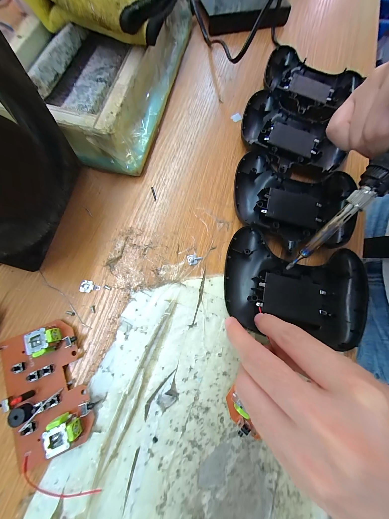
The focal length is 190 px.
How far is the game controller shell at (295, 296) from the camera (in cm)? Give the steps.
Endpoints: (223, 273), (368, 305)
Physical size ≈ 13.1 cm
Apparent size = √((368 − 223)² + (305 − 273)²) = 148 px
Distance from the camera = focal length × physical size / apparent size = 190 × 13.1 / 148 = 16.8 cm
